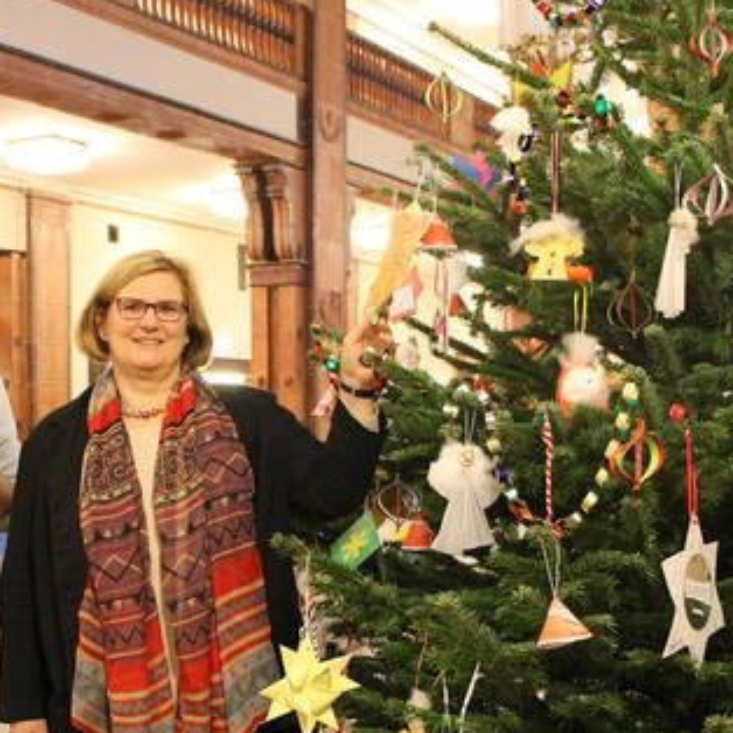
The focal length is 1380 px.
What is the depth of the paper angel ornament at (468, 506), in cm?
186.8
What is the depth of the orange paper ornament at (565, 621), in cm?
168.1
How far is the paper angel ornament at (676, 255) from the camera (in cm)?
183.2
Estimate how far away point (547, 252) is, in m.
1.923
